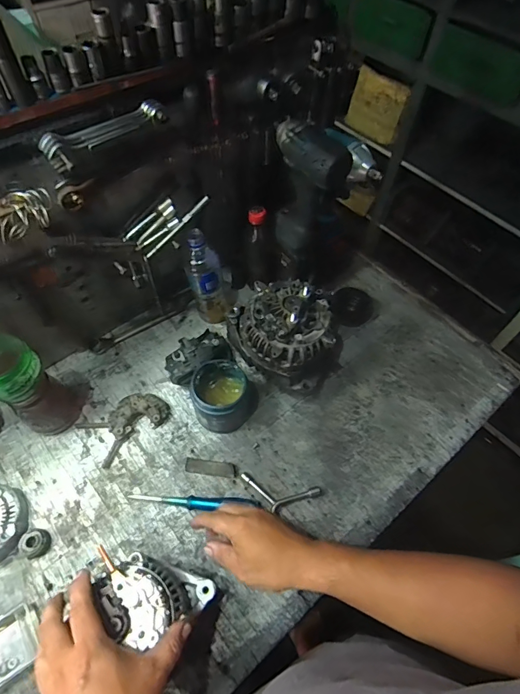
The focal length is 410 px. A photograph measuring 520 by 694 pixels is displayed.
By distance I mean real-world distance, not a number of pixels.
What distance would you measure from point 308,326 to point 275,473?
0.246m

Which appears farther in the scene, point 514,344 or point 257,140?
point 514,344

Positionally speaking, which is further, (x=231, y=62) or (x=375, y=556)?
(x=231, y=62)

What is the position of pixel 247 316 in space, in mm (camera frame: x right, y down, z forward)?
(-19, -48, 647)

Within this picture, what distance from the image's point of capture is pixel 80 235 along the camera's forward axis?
1.885 feet

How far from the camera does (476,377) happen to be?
0.777m

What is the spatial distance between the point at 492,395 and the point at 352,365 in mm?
267

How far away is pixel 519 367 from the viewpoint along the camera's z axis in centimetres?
131.2

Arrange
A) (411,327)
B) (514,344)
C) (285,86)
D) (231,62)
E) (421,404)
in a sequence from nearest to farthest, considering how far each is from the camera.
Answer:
(231,62)
(285,86)
(421,404)
(411,327)
(514,344)

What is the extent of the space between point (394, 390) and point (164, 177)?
54.1cm

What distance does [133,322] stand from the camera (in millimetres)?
836

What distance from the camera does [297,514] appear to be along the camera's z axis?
63.1 cm

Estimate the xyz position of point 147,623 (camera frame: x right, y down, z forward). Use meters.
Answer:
(-0.117, 0.287, 0.421)

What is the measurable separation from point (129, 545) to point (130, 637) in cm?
19.8

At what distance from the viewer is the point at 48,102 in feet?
1.506

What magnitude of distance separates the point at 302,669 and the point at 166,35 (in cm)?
73.0

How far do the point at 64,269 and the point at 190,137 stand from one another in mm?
277

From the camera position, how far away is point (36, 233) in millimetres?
556

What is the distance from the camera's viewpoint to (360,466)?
0.673m

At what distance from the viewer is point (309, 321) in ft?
2.122

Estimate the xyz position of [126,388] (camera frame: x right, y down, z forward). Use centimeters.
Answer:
(-24.3, 7.6, 74.2)

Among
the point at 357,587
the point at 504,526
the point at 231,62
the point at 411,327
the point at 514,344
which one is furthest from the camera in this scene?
the point at 504,526

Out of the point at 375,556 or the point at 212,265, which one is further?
the point at 212,265
